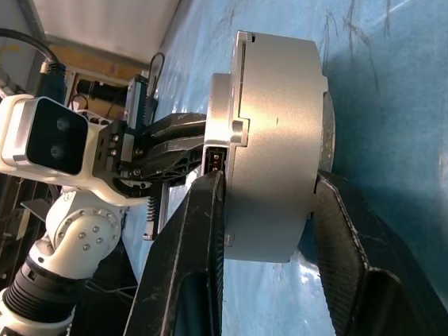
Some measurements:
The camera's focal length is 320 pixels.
**Depth estimate for the motor housing, please.**
~3.6 in

**What gripper opening do I need for the motor housing?**
~1.7 in

**How long is the motor housing please?**
~3.1 in

